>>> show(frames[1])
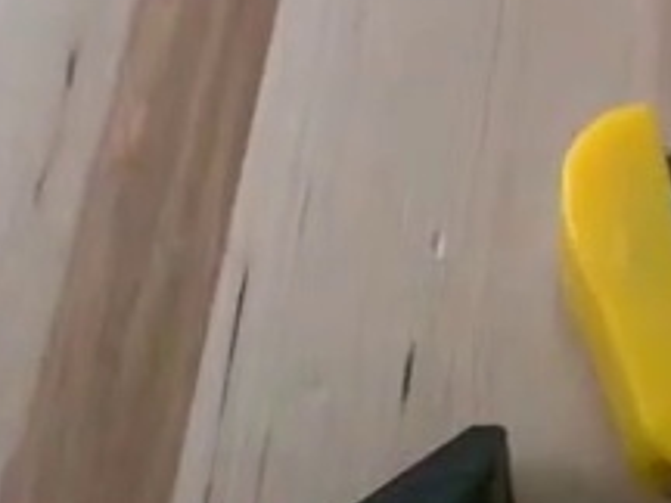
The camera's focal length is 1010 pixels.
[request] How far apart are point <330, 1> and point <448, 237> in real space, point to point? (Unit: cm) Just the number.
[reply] 3.4
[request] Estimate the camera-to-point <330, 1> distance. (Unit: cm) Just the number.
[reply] 12.8
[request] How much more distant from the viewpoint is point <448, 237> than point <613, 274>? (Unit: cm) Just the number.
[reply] 2.1
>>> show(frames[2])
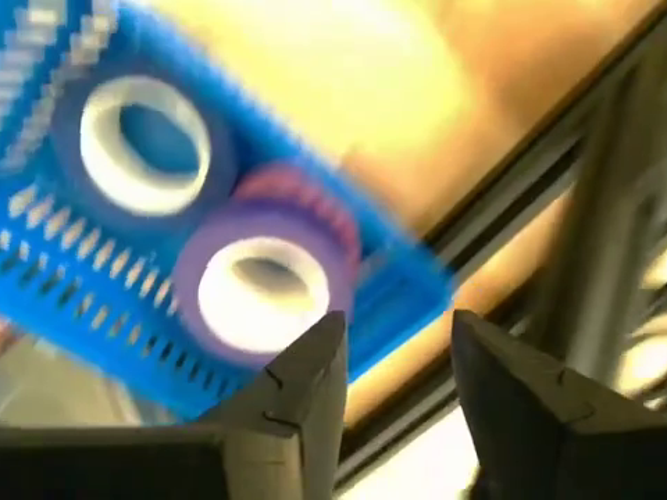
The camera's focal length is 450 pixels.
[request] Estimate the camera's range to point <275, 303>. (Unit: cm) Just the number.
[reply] 16.9
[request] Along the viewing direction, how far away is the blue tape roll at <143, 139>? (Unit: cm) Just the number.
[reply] 18.2
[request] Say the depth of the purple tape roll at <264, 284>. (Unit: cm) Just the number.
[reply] 16.8
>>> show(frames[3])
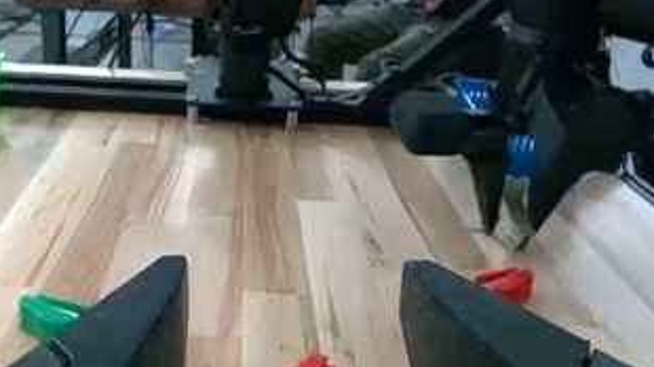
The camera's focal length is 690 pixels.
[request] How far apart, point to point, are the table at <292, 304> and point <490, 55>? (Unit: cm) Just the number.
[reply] 47.8
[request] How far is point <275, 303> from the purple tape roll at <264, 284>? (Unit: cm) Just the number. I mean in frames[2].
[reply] 0.8
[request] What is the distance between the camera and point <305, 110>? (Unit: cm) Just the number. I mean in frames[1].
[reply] 12.3
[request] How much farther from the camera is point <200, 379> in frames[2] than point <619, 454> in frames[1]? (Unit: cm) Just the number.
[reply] 8.4
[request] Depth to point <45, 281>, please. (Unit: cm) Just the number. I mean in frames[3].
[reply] 41.5
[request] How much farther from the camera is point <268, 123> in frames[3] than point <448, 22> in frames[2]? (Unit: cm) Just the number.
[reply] 58.9
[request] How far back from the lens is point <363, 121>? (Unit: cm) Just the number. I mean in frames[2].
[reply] 17.7
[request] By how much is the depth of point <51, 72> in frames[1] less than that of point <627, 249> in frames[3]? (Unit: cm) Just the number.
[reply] 42.5
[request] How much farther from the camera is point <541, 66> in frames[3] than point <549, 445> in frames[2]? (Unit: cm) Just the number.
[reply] 38.5
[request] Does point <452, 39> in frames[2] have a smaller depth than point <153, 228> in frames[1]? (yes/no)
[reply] No.
